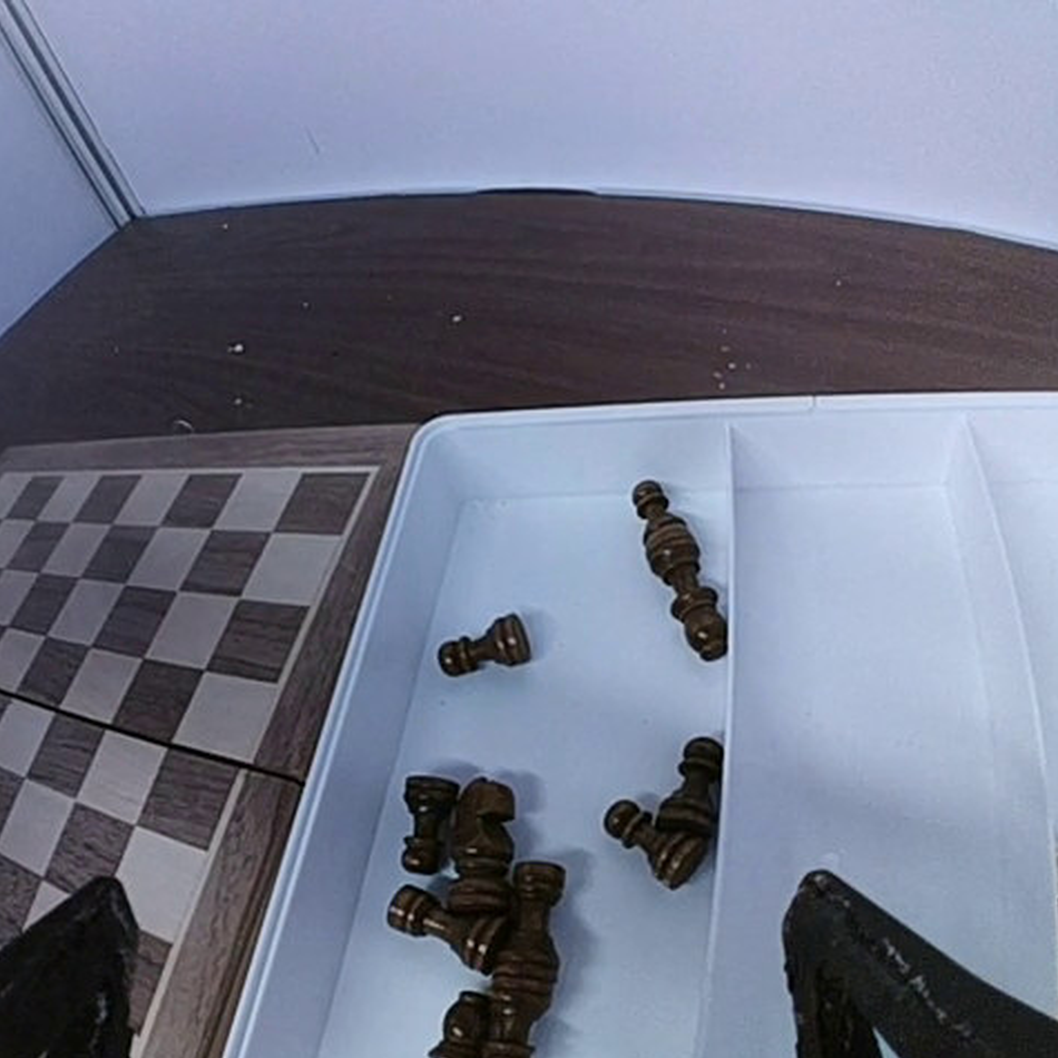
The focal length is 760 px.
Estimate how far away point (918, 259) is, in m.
0.305
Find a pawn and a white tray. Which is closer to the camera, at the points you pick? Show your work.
Pawn: pixel (502, 644), depth: about 22.7 cm
White tray: pixel (927, 700), depth: about 18.1 cm
Depths: 18.1 < 22.7
Closer: white tray
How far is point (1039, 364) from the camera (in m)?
0.245
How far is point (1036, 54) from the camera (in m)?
0.239
